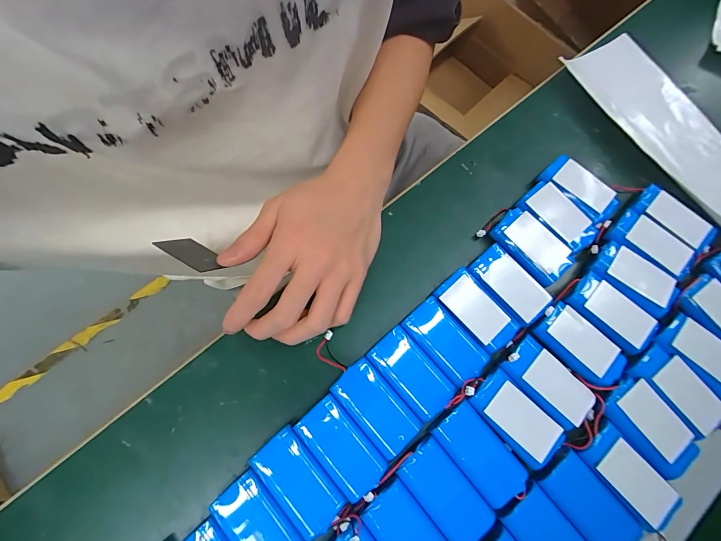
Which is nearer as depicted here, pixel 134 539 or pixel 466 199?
pixel 134 539

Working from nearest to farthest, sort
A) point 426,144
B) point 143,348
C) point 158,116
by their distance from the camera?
1. point 158,116
2. point 426,144
3. point 143,348

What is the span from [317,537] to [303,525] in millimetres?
12

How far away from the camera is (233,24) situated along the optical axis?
199 millimetres

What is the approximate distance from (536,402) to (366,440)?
129mm

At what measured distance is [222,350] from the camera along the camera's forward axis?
0.916 ft

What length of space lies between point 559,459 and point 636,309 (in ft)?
0.44

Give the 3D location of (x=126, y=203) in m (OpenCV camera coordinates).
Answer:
(-0.177, -0.051, 0.265)

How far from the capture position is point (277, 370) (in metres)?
0.28

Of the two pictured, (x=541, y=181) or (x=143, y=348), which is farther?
(x=143, y=348)

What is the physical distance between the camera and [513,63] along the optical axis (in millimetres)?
864

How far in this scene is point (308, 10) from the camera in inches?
8.89

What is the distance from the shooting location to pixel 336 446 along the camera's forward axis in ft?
0.83

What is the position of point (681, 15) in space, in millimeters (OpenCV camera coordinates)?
(395, -314, 431)

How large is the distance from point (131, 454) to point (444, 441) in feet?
0.76

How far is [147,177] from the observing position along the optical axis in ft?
0.88

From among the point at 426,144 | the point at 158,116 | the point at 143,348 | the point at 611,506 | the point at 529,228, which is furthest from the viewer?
the point at 143,348

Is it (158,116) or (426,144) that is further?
(426,144)

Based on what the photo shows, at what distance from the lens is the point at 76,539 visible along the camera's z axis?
0.805 feet

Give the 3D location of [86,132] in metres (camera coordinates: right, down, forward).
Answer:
(-0.152, -0.077, 0.194)

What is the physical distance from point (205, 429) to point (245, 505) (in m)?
0.06

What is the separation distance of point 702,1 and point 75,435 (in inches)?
54.81

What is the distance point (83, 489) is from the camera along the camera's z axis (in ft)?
0.83
